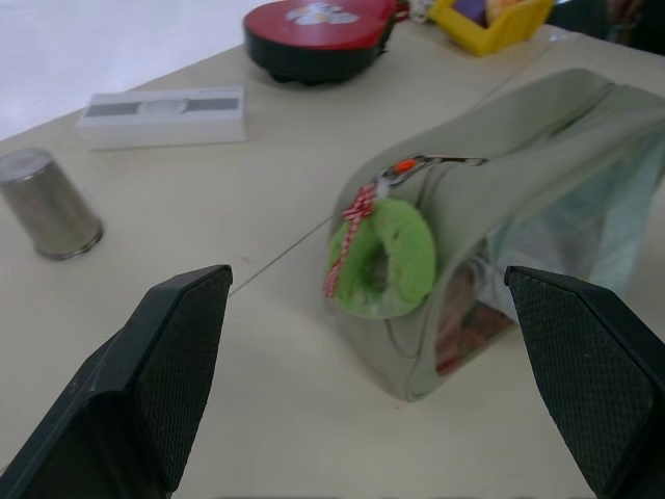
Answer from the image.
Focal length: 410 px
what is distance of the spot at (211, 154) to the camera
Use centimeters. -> 46.3 cm.
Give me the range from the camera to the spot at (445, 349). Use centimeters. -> 26.3 cm.
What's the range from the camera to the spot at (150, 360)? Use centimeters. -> 6.2 cm.
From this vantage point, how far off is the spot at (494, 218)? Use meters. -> 0.186 m.
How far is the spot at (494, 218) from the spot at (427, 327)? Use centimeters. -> 6.7 cm.
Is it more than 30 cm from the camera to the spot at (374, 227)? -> No.
